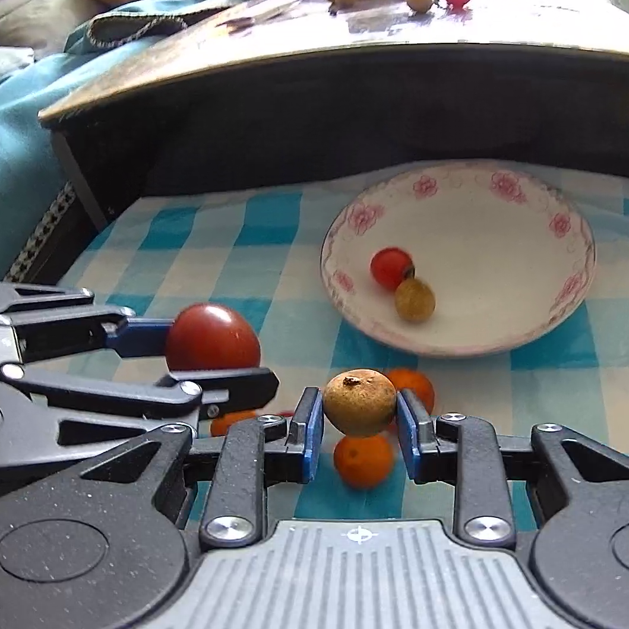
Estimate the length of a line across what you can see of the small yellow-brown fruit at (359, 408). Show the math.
Physical span ≈ 2.1 cm
Edge pixels: (359, 369), (359, 436)
Span in pixels = 436 − 369 = 67 px
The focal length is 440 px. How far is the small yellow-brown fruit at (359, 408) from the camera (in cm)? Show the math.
Distance from the camera = focal length × physical span / span in pixels = 440 × 2.1 / 67 = 13.8 cm
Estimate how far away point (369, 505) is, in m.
0.21
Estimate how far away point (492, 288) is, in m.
0.28
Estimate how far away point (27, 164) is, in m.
0.38
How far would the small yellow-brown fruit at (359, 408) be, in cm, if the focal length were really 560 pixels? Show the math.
Distance from the camera = focal length × physical span / span in pixels = 560 × 2.1 / 67 = 17.6 cm
